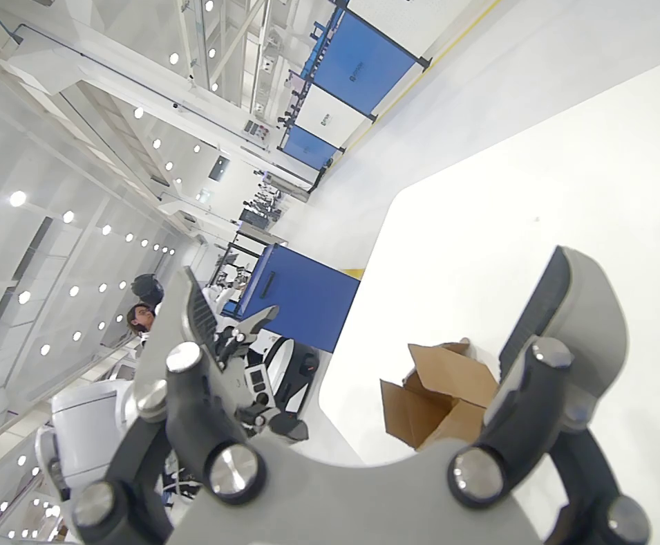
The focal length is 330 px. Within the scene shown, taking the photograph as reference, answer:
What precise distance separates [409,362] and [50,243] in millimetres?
6383

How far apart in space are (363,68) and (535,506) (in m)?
4.618

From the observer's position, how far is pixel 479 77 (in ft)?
7.776

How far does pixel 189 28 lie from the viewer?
5.091 meters

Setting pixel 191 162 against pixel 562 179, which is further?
pixel 191 162

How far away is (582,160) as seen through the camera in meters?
0.392

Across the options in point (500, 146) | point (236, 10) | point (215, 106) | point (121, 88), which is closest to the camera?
point (500, 146)

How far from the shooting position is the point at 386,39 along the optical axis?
3511 mm

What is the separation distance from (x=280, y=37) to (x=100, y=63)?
2.933m

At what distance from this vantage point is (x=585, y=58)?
1415 millimetres

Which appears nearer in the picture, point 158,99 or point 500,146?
point 500,146

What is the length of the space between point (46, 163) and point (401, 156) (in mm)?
4821

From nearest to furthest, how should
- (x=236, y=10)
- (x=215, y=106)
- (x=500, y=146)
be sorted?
(x=500, y=146) → (x=215, y=106) → (x=236, y=10)

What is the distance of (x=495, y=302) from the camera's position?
0.434m

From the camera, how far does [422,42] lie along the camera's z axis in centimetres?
339.2

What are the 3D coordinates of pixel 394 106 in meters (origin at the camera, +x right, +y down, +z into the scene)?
(0.879, -2.158, 4.143)

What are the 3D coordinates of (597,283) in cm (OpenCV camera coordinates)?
(6.4, 0.3, 7.5)

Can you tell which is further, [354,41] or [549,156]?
[354,41]

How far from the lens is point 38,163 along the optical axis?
4345 millimetres

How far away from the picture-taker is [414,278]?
0.646 meters

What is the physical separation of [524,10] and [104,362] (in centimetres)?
778.0

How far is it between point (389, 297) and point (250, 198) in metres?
5.933

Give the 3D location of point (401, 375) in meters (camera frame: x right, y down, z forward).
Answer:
(0.123, 0.170, 0.556)
